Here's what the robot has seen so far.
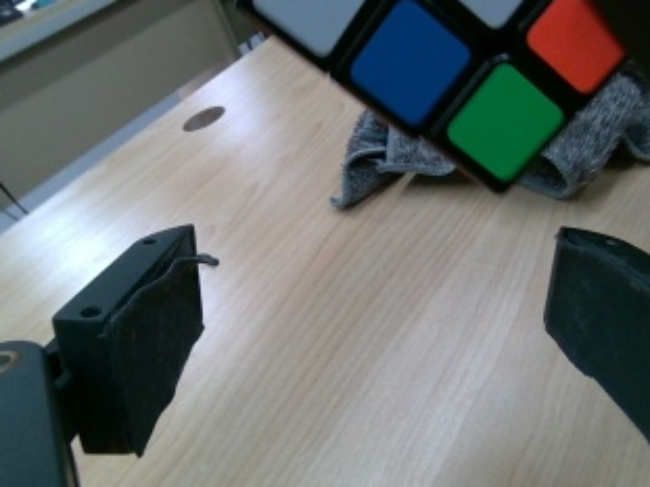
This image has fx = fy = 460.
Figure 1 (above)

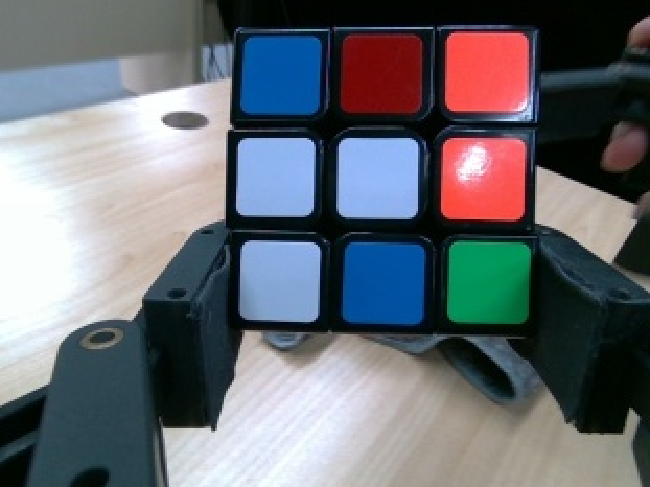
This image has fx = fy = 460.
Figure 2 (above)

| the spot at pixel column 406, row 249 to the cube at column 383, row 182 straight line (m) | 0.014 |
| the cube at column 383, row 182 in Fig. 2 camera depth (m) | 0.088 |
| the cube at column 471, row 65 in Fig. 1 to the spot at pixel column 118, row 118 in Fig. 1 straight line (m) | 1.673 |
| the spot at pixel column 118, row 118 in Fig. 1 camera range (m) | 1.542 |
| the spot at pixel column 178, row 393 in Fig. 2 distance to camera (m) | 0.076 |
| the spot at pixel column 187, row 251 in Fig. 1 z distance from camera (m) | 0.097 |
